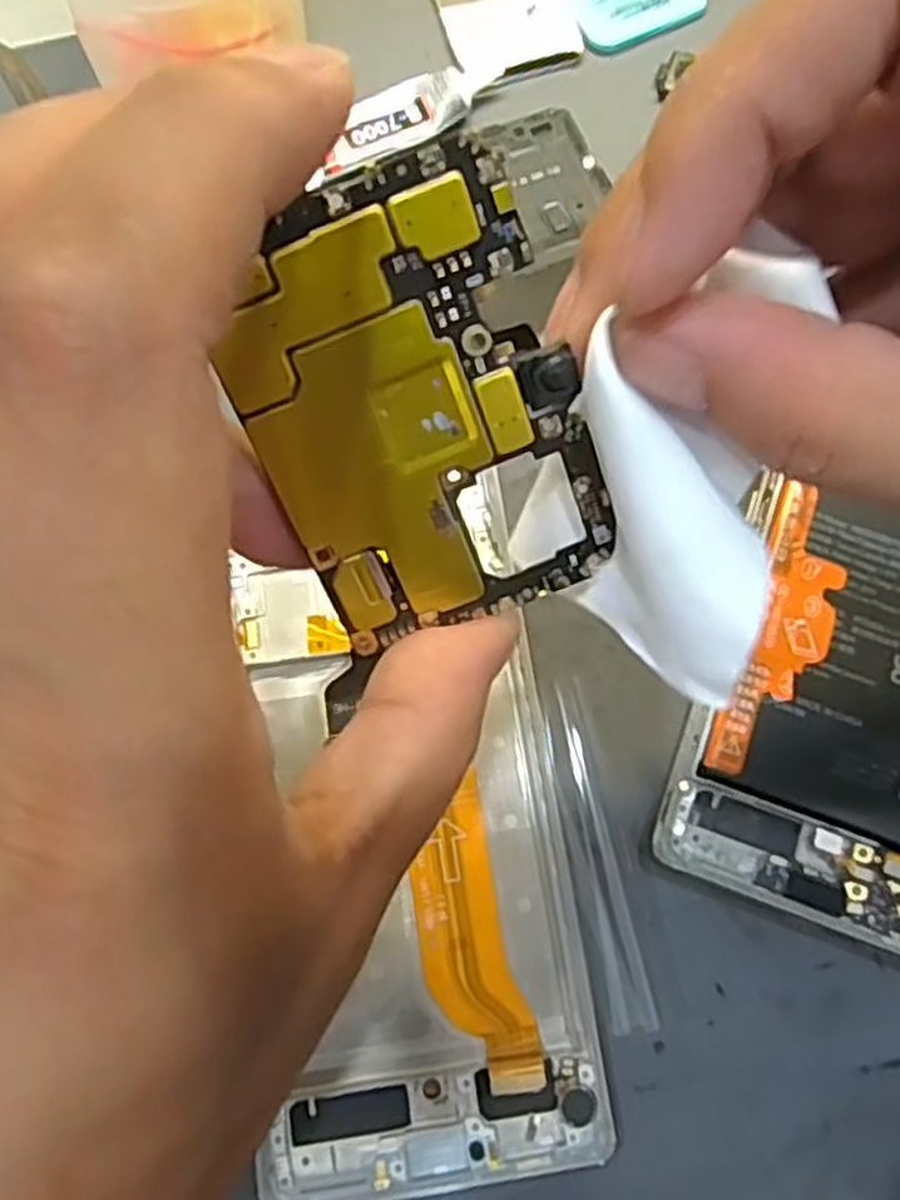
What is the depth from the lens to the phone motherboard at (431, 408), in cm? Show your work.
Edge pixels: (326, 182), (487, 612)
Physical span across the view ≈ 6.2 cm
Span in pixels = √((487 − 326)² + (612 − 182)²) = 459 px
Focal length ≈ 890 px
Depth = focal length × physical span / span in pixels = 890 × 6.2 / 459 = 12.0 cm
